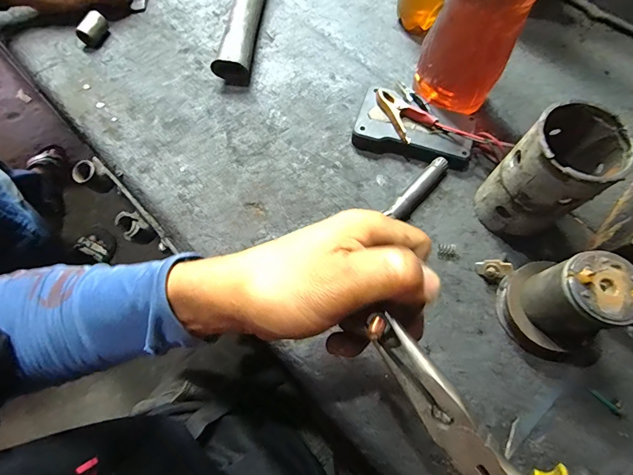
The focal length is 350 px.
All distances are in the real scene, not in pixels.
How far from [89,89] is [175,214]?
0.204 m

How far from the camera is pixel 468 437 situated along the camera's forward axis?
0.171m

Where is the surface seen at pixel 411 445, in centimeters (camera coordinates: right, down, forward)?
(7.0, 15.4, 26.3)

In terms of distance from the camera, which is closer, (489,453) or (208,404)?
(489,453)

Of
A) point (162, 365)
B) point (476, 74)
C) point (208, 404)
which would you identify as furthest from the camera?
point (162, 365)

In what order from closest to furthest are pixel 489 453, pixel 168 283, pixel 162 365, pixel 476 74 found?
1. pixel 489 453
2. pixel 168 283
3. pixel 476 74
4. pixel 162 365

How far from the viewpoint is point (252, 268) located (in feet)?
0.607

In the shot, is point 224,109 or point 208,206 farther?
point 224,109

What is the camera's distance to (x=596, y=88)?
41.8 centimetres

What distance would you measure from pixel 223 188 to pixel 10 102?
5.771 ft

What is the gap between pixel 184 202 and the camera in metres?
0.346

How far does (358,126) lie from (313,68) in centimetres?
11.2

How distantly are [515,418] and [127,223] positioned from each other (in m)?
0.385

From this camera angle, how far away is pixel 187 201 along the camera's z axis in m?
0.347

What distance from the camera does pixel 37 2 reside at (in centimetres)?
42.7

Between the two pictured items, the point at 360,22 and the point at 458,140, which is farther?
the point at 360,22

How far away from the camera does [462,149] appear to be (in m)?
0.349

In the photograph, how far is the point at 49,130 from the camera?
1464mm

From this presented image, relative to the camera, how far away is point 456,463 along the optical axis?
0.572ft

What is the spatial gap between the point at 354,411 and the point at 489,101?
355mm

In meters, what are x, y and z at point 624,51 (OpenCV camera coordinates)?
(0.386, -0.232, 0.444)

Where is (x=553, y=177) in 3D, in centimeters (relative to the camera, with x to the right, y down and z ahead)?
(16.6, -4.2, 24.8)

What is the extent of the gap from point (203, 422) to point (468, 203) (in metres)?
0.378
